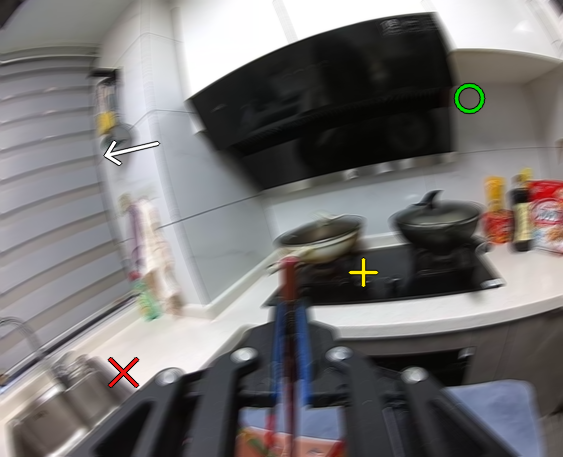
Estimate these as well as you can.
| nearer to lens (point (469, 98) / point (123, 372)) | Point (123, 372). |
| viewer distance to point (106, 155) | 848 millimeters. |
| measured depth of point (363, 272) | 816 millimeters. |
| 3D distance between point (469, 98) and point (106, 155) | 1591 millimeters. |
